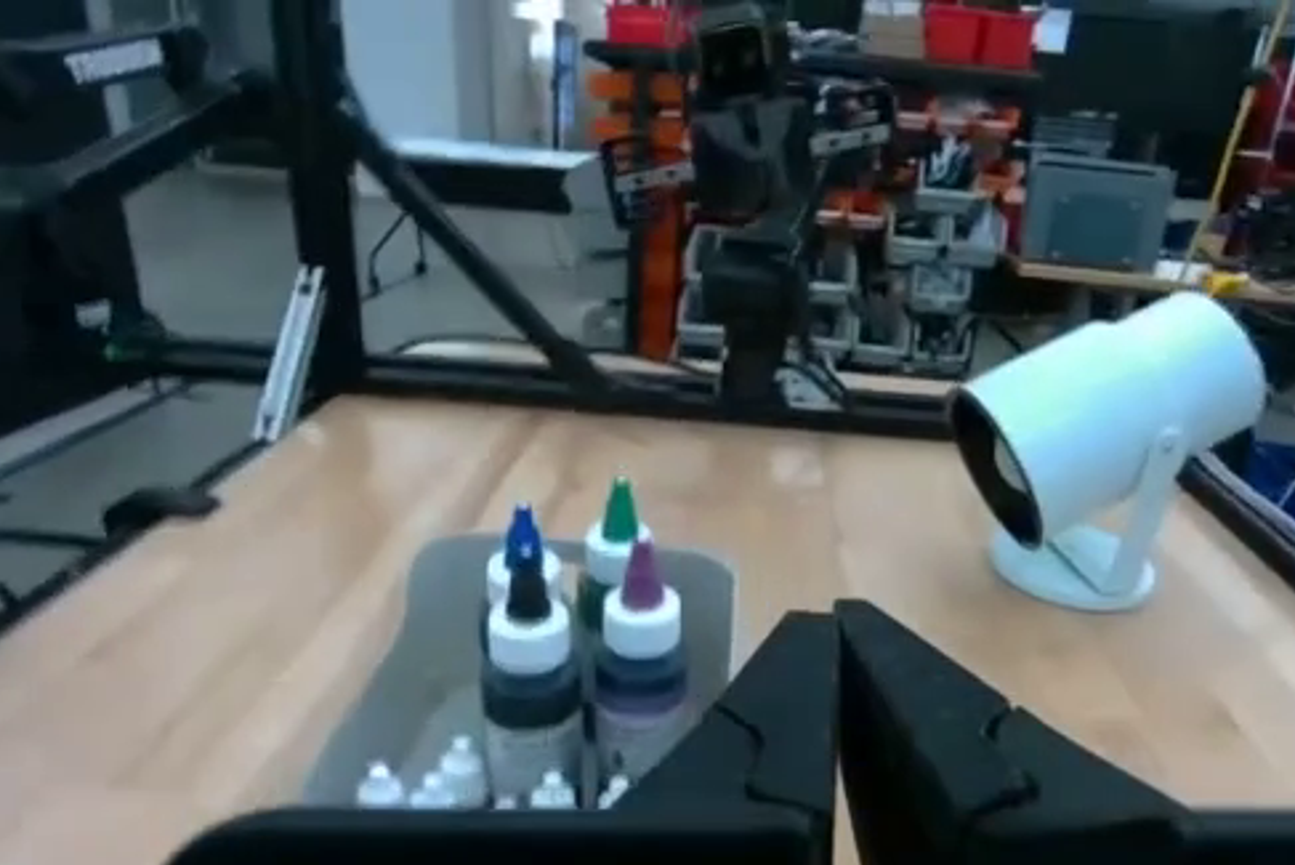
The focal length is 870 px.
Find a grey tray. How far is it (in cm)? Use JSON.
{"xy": [416, 706], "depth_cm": 36.8}
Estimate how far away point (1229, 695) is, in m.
0.449
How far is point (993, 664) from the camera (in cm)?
45.8
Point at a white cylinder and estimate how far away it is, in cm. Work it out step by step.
Position in the image: (1059, 421)
Opposite edges: (1071, 334), (1141, 466)
Apparent size = √((1141 - 1071)² + (466 - 334)²) = 149 px
Real size ≈ 8.3 cm
Distance = focal length · real size / apparent size = 870 · 8.3 / 149 = 48.5 cm
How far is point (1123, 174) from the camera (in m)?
2.065
